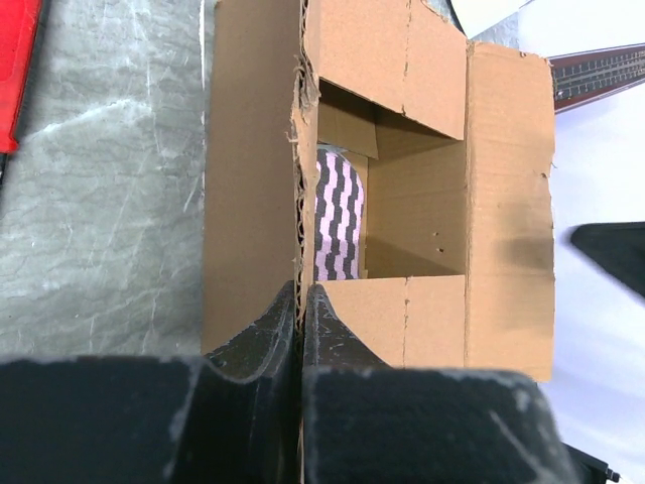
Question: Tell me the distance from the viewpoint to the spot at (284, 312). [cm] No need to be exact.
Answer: about 11 cm

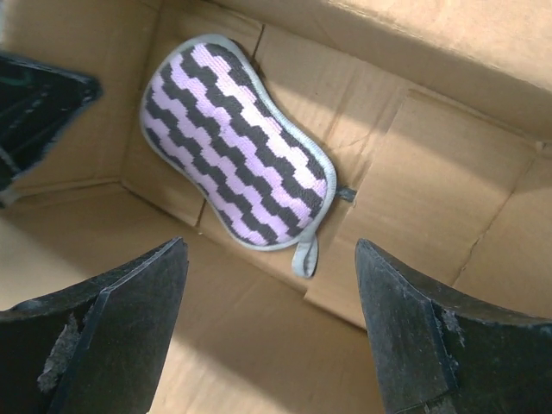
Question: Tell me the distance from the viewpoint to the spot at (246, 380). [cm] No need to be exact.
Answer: about 16 cm

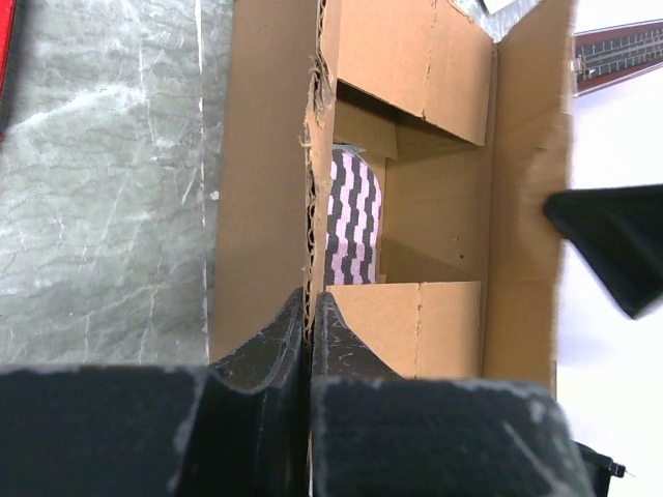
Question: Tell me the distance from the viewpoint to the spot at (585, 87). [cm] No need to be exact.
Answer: about 52 cm

